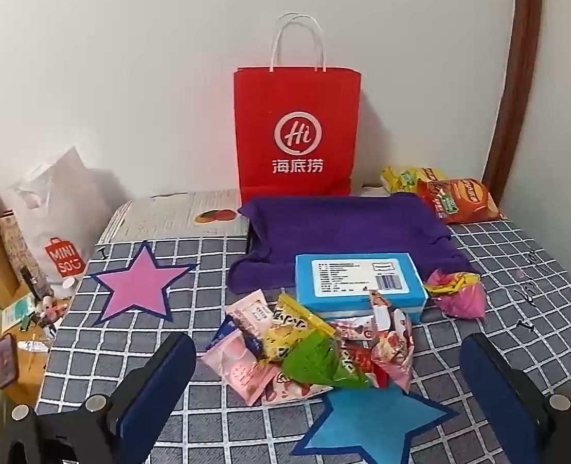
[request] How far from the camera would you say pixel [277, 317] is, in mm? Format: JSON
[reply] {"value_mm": 324}
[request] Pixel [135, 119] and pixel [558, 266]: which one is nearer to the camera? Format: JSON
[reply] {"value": "pixel [558, 266]"}
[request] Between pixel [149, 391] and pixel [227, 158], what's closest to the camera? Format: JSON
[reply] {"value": "pixel [149, 391]"}
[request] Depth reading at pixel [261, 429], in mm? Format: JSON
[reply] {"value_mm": 262}
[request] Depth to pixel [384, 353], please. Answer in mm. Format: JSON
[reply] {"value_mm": 274}
